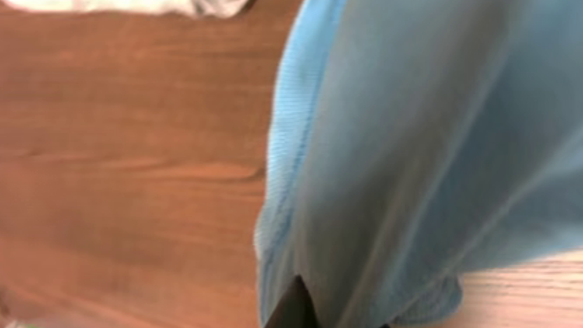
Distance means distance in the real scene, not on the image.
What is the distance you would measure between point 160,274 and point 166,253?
0.031m

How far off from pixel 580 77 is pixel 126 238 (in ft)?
1.367

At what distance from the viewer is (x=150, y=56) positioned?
0.359 m

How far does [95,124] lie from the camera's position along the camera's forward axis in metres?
0.421

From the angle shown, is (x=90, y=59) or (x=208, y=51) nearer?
(x=208, y=51)

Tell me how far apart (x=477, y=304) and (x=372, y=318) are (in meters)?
0.272

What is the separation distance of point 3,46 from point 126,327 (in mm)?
318

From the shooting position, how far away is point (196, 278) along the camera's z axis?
44.1 centimetres

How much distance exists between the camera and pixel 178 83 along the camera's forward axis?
356 millimetres

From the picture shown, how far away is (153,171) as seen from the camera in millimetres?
410

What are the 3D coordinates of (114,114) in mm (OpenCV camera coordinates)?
(-152, -43, 404)

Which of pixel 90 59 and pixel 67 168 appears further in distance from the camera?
pixel 67 168

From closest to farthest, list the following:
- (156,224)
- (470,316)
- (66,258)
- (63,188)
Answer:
(470,316) → (156,224) → (63,188) → (66,258)

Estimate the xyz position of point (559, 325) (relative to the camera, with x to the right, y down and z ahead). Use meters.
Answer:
(0.176, 0.106, 0.288)

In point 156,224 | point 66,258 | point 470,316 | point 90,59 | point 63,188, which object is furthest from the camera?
point 66,258

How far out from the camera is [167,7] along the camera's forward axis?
289 mm

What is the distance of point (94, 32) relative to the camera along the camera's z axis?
1.237 feet

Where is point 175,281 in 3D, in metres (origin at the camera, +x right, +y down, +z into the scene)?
(-0.111, 0.113, 0.457)

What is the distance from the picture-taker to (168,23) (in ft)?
1.107

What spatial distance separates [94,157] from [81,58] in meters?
0.095

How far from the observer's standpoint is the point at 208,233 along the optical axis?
409 mm

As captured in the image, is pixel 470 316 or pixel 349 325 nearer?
pixel 349 325

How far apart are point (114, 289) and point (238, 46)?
332mm
